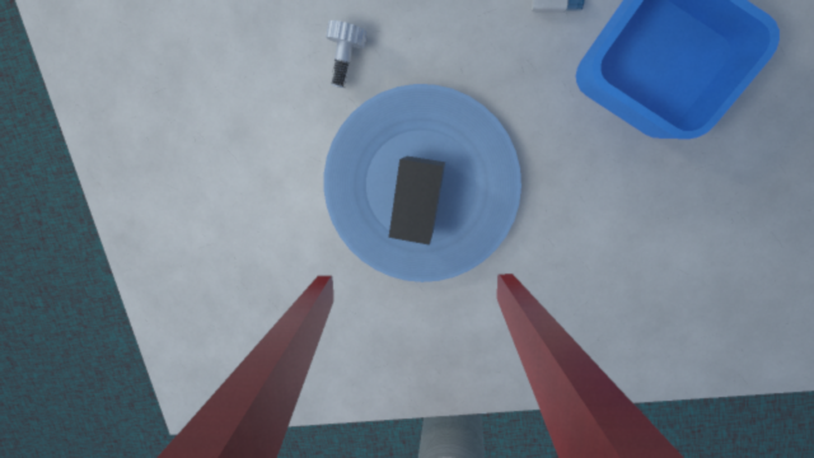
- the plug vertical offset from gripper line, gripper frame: up: 6.3 inches
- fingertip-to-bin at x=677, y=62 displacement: right: 9.7 inches, then up: 4.4 inches, then forward: 10.5 inches
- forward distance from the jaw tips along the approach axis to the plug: 10.7 inches
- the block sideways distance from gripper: right: 0.1 inches
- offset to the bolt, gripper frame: left: 2.6 inches, then up: 5.1 inches, then forward: 11.1 inches
